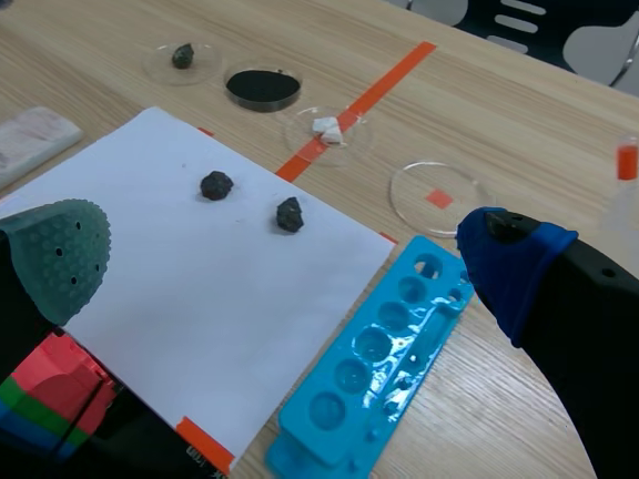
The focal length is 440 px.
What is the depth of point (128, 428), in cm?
28.0
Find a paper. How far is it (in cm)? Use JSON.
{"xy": [215, 306], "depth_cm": 32.9}
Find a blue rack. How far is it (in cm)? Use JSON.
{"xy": [338, 420], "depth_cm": 21.9}
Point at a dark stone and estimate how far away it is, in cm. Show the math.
Pixel: (290, 221)
Edges: (286, 200), (292, 232)
Size in the image = √((292 - 286)² + (232 - 200)²) = 33 px
Physical size ≈ 2.8 cm
Depth = focal length · physical size / size in the image = 440 · 2.8 / 33 = 37.3 cm
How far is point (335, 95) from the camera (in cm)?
50.3
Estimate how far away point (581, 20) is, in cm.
102.3
